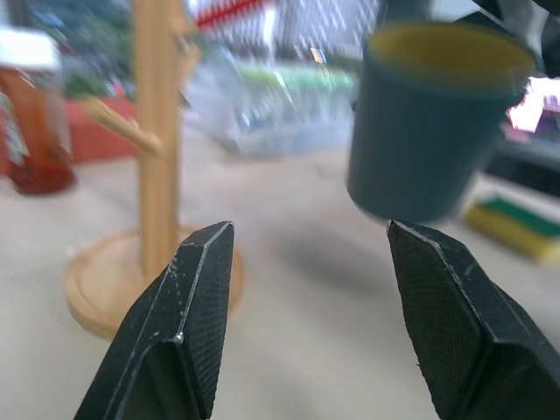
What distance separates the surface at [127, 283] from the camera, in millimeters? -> About 236 millimeters.
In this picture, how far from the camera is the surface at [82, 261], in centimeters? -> It's 25.5 centimeters away.
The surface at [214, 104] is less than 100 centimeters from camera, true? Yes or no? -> Yes.
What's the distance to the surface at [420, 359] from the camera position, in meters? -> About 0.081 meters from the camera.
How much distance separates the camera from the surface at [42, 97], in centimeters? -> About 30.1 centimeters from the camera.
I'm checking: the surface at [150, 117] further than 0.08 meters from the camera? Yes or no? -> Yes.
